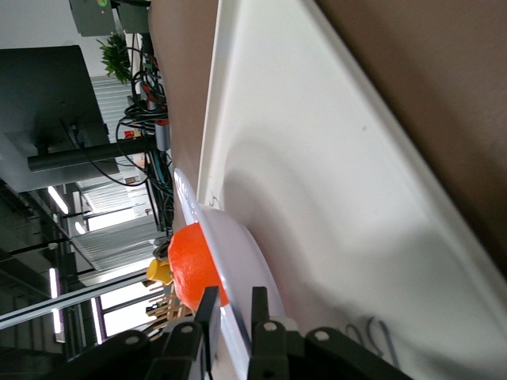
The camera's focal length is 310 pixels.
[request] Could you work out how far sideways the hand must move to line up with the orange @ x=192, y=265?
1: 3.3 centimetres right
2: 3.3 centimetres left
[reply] 2
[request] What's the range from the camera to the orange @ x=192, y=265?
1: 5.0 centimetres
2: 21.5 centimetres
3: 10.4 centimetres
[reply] 2
